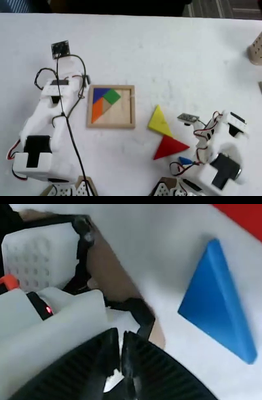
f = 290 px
estimated depth of the small blue triangle near (x=217, y=301) (inches) = 4.3
more distant of the point at (x=195, y=280) / the point at (x=37, y=272) = point at (x=37, y=272)
distance from the point at (x=108, y=255) to the small blue triangle near (x=217, y=301) (inches) = 2.5
depth excess of the point at (x=32, y=268) over the point at (x=222, y=225) (inches) = 2.5
est. distance the point at (x=37, y=272) to the point at (x=222, y=225) (inches) = 4.1
